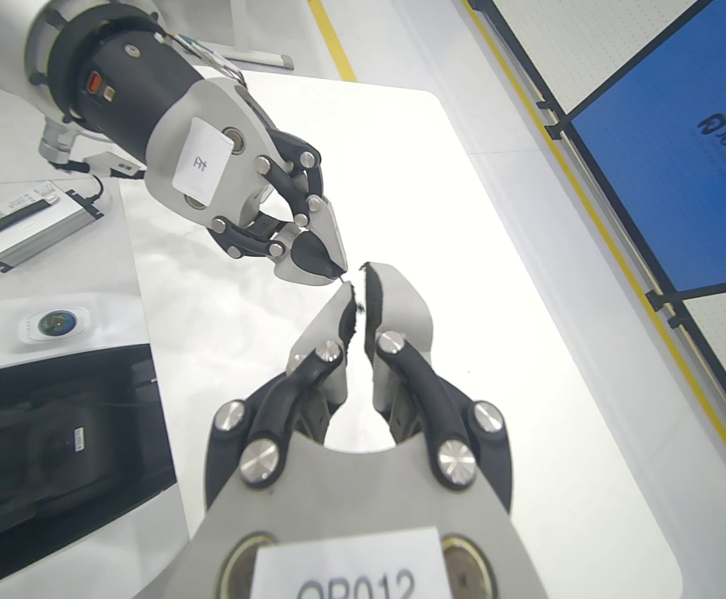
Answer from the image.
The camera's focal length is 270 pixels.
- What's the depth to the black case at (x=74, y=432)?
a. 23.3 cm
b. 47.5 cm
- b.
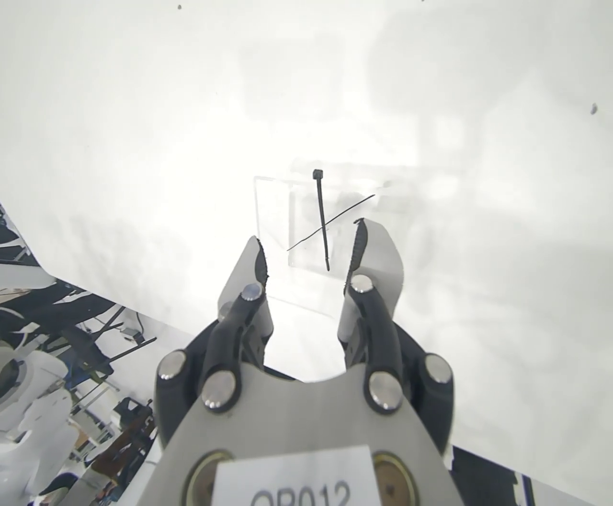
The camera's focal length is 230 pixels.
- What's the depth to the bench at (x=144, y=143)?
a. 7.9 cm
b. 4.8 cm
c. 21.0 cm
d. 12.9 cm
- c.
